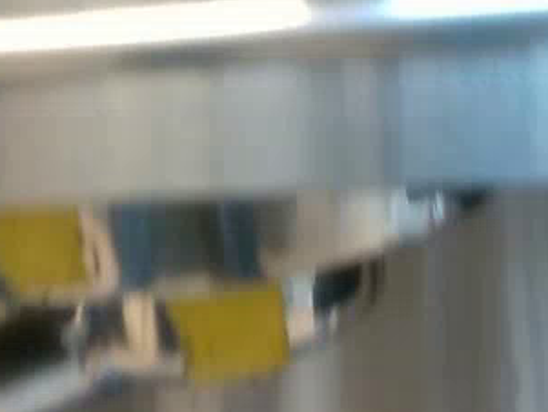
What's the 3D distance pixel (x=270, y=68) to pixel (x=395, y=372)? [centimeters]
About 13.4 cm

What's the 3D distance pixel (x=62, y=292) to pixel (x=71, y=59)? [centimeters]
About 4.4 cm

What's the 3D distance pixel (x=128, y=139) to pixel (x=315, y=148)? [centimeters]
About 1.7 cm

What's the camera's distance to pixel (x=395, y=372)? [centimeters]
About 22.1 cm

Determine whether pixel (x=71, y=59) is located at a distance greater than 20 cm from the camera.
No

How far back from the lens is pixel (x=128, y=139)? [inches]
About 4.0 in

